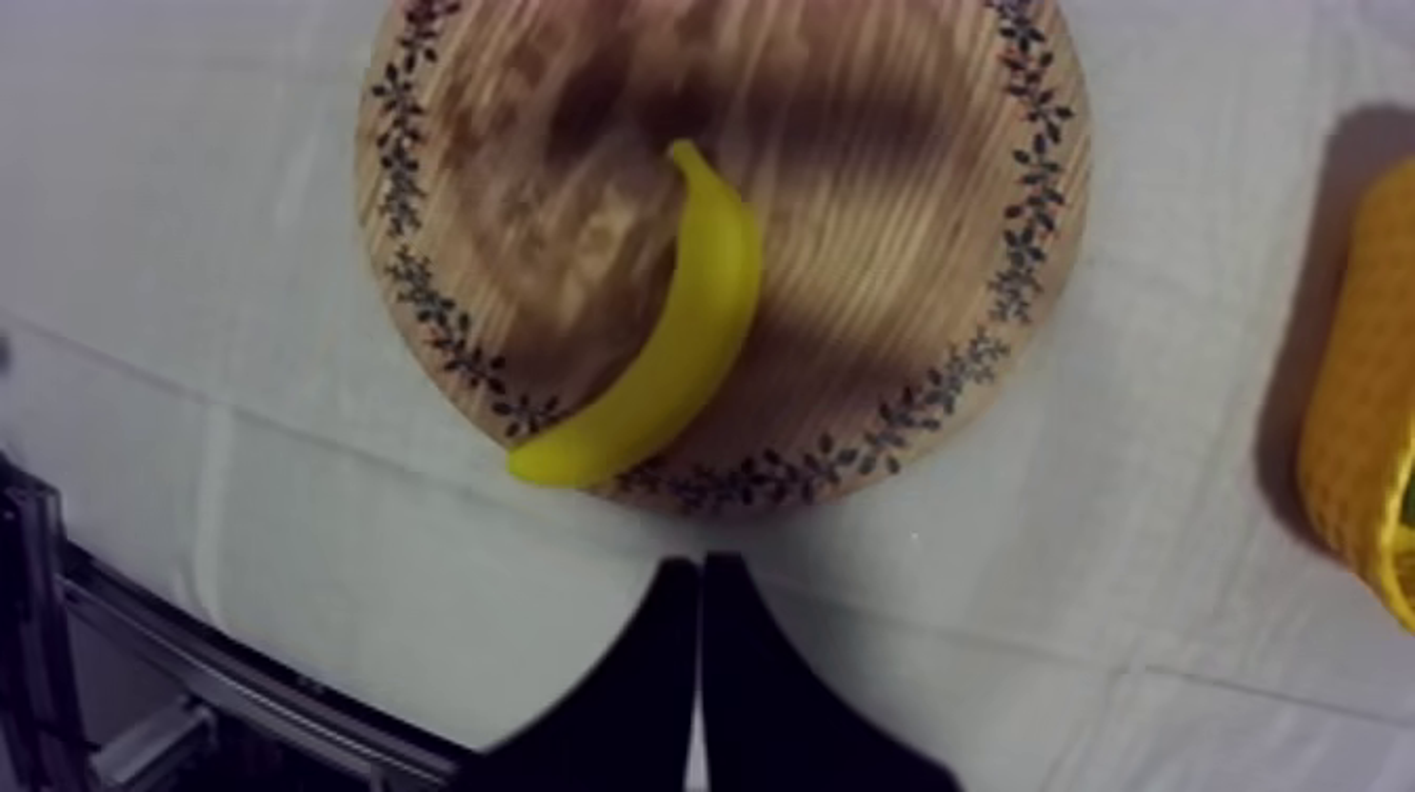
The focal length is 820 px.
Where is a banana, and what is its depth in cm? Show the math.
Location: (630, 422)
Endpoints: (580, 488), (734, 192)
Span in the image = √((734 - 580)² + (488 - 192)²) = 334 px
True span ≈ 12.8 cm
Depth = focal length · true span / span in the image = 820 · 12.8 / 334 = 31.4 cm
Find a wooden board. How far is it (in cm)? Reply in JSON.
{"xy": [887, 116], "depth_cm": 30.9}
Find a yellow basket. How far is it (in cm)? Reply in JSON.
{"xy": [1359, 432], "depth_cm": 25.3}
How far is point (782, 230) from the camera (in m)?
0.320
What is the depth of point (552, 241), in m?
0.330
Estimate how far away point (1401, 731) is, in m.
0.335
